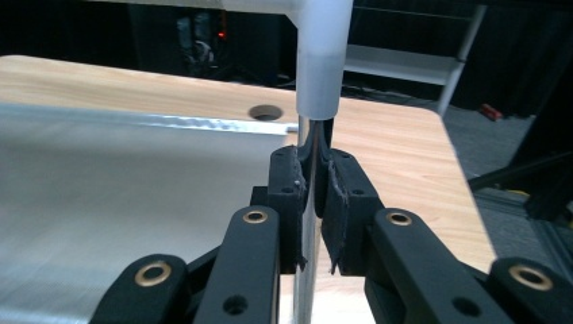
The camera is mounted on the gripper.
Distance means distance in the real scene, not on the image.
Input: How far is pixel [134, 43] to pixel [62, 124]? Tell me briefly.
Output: ~116.5 centimetres
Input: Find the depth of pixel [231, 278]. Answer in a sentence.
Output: It's roughly 5.2 centimetres from the lens.
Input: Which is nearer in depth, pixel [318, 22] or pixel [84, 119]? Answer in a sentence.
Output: Pretty sure it's pixel [318, 22].
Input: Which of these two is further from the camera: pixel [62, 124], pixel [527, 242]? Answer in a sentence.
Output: Pixel [527, 242] is the more distant one.
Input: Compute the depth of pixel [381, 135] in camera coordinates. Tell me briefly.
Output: 38.7 centimetres or so.
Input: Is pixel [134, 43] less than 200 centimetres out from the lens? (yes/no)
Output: Yes.
